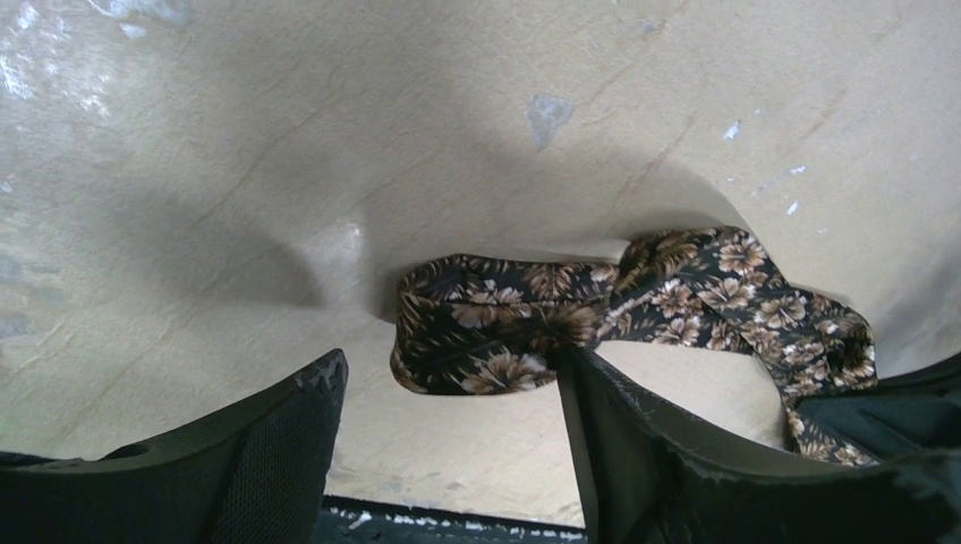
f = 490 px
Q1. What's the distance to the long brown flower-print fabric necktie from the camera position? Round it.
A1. 8in

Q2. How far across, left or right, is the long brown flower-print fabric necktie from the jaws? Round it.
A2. right by 4in

